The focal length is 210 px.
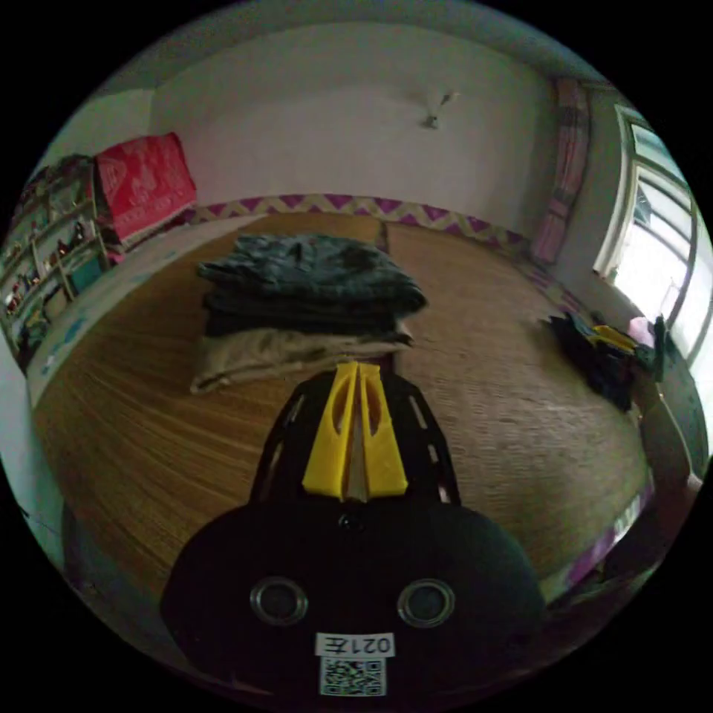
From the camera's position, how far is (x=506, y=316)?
2.158 ft

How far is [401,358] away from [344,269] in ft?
0.73

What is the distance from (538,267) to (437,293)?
1797 millimetres

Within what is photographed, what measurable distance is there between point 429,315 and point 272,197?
6.333 feet

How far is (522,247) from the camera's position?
5.209 feet

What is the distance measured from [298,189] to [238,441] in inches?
80.97

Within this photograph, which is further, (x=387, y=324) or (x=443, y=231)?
(x=443, y=231)

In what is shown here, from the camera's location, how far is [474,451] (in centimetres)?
31.7

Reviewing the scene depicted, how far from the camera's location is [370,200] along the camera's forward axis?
59.69 inches

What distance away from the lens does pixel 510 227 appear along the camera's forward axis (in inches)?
58.66

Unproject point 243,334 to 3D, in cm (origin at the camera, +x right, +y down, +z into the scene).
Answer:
(-21.2, -4.9, 34.1)

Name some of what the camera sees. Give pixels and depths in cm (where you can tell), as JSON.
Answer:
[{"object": "bright window", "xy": [653, 253]}, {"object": "red cloth", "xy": [145, 182]}, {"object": "woven mat", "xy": [483, 415], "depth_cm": 36.9}]

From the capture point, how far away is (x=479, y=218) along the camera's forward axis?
4.952 feet

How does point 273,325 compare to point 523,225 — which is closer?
point 273,325

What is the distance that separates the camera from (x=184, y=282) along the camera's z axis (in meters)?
0.59

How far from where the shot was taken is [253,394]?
0.33 metres

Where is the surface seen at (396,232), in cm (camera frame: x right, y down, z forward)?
(25.0, -90.7, 129.4)

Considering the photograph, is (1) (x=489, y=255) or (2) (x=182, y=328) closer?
(2) (x=182, y=328)
